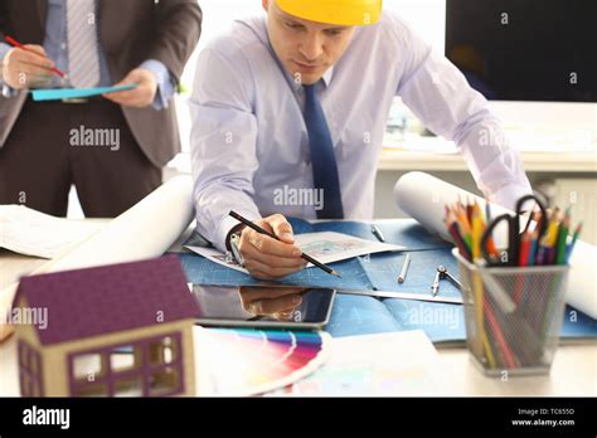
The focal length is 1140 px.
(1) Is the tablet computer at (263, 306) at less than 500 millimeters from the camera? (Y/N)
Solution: N
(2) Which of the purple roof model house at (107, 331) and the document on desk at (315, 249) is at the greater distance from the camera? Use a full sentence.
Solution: In this photo, of the purple roof model house at (107, 331) and the document on desk at (315, 249), the more distant one is the document on desk.
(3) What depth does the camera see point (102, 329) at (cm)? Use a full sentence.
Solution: Point (102, 329) lies at roughly 96 centimeters from the camera.
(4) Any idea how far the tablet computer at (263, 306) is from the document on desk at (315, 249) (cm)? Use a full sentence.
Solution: The actual distance between the tablet computer at (263, 306) and the document on desk at (315, 249) is close to 28 centimeters.
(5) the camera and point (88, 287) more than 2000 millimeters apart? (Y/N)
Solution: N
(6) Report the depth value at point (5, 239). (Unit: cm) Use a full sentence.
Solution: From where the picture was taken, point (5, 239) is about 156 centimeters away.
